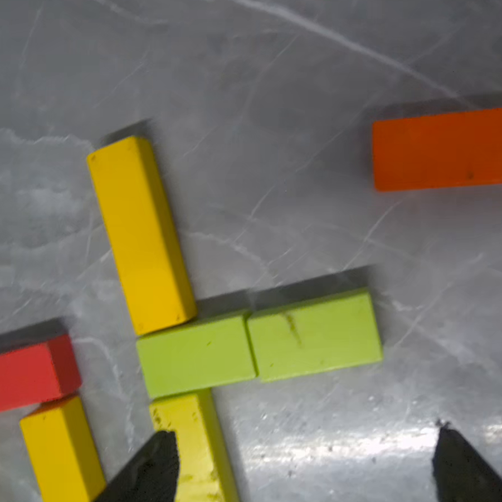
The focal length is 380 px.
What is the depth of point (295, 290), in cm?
19.1
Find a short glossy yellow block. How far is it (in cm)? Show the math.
Position in the image: (57, 433)
Edges: (36, 475), (97, 457)
Size in the image = √((97 - 36)² + (475 - 457)²) = 64 px
Physical size ≈ 3.4 cm
Distance = focal length · physical size / size in the image = 380 · 3.4 / 64 = 20.2 cm
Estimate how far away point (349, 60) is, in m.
0.179
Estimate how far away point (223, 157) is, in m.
0.194
